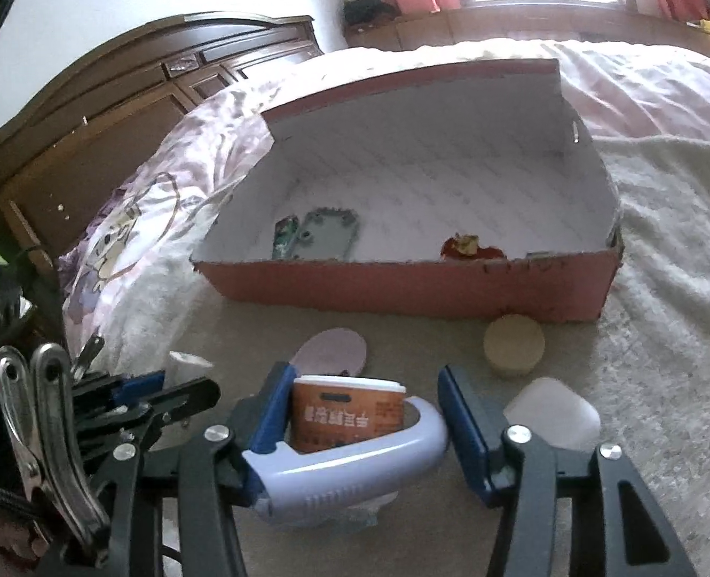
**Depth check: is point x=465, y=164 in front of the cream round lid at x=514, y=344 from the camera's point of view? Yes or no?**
no

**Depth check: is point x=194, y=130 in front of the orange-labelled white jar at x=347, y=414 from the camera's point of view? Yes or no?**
no

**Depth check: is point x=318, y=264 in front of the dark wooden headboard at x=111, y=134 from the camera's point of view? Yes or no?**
yes

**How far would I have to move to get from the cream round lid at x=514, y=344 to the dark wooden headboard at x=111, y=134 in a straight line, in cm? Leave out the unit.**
113.5

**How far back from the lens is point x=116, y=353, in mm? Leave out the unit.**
267

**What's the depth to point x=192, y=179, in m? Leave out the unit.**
0.545

